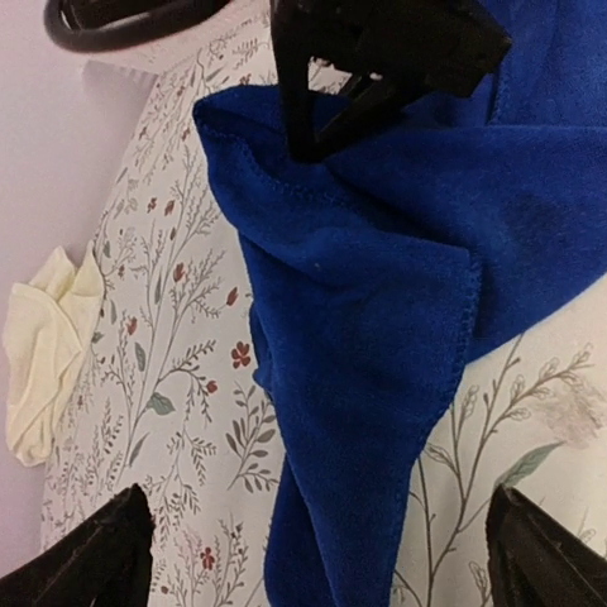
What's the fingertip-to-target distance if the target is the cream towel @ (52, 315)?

0.426 metres away.

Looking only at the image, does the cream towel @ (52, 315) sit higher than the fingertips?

Yes.

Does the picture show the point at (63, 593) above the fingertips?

No.

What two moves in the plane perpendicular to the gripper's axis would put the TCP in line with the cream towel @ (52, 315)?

Go 0.288 metres left and 0.104 metres down.

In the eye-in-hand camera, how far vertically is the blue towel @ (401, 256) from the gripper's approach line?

Approximately 0.035 metres up.

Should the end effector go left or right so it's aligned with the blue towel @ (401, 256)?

Right, as far as I can tell.

